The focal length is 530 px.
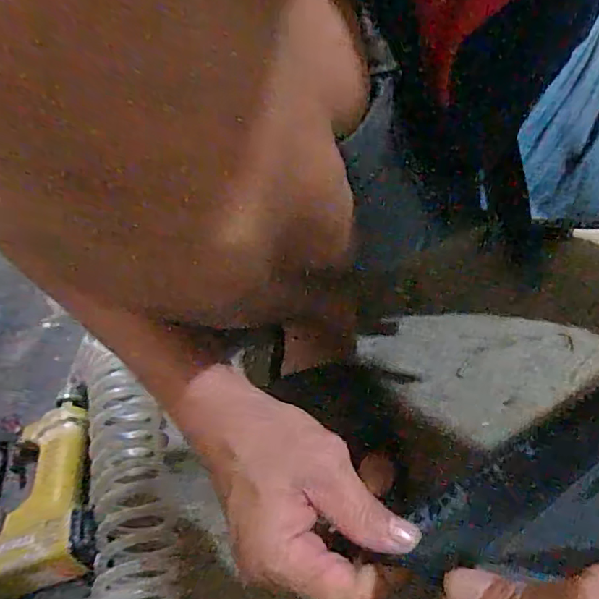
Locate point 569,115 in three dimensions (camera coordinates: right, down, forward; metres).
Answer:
(0.210, -0.138, 0.407)

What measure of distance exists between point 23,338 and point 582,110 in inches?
25.62

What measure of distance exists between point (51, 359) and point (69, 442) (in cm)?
17.0

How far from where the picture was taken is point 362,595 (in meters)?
0.214

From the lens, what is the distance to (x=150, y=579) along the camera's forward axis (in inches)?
15.63

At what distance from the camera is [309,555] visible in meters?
0.220

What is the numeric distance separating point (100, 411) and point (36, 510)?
9.5 centimetres

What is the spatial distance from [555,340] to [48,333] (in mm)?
586

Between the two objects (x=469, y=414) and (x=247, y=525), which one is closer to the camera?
(x=247, y=525)

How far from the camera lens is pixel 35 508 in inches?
18.20

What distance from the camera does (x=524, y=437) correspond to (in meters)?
0.440

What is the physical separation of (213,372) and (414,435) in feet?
0.892

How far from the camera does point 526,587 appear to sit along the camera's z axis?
14.8cm

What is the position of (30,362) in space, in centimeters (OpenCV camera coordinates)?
(-29.2, 8.2, 67.1)

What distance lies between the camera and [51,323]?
0.722m

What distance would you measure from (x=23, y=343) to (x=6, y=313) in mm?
79

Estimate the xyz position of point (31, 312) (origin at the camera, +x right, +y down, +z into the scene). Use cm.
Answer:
(-31.8, 2.9, 74.9)

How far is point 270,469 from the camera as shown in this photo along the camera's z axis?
0.773ft

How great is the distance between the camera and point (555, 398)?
45.8 cm
